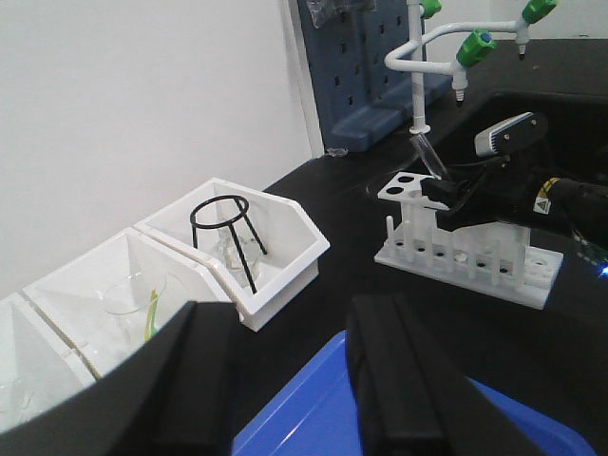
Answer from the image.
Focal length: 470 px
how far between point (311, 46) and point (416, 198)
[a] 31 inches
[b] 17 inches
[b]
For this image, determine the depth of point (55, 332).
[a] 85 inches
[b] 41 inches
[c] 20 inches
[c]
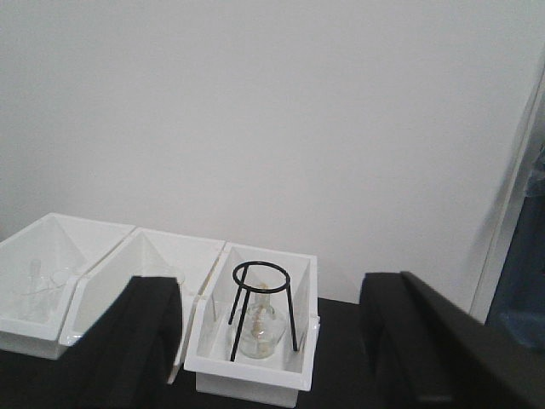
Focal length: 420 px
how far between point (14, 306) and point (450, 70)
[a] 29 inches
[b] 16 inches
[a]
For this image, determine the depth of point (174, 108).
[a] 17 inches
[b] 10 inches
[c] 49 inches
[d] 28 inches
[d]
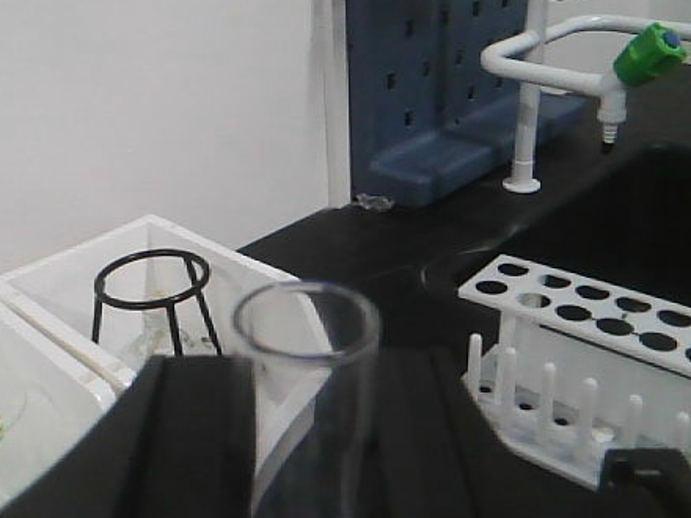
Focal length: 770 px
how far between point (154, 244) and point (550, 404)
[a] 28 inches
[b] 13 inches
[c] 59 inches
[b]
For this image, determine the depth of point (162, 63).
[a] 28 inches
[b] 56 inches
[a]
